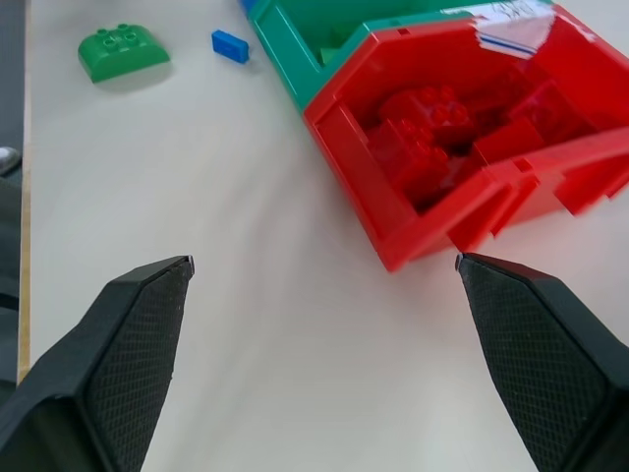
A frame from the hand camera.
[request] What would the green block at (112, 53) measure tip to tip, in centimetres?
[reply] 5.8
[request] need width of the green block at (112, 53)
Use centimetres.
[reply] 3.7
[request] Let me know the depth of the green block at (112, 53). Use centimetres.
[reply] 29.0
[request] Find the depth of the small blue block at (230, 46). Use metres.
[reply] 0.315
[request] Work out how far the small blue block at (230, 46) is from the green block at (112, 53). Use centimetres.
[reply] 8.9
